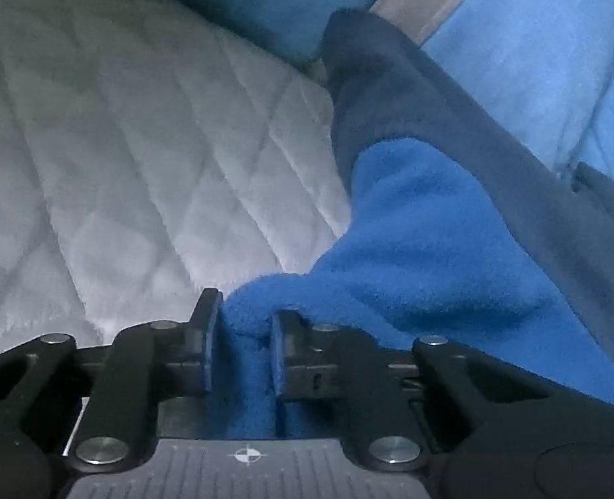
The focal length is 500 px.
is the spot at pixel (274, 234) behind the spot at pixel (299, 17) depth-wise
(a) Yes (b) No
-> b
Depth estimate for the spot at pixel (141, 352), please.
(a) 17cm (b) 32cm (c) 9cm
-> c
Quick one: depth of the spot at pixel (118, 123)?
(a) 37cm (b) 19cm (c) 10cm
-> b
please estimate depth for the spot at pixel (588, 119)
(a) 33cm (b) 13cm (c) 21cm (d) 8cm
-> a
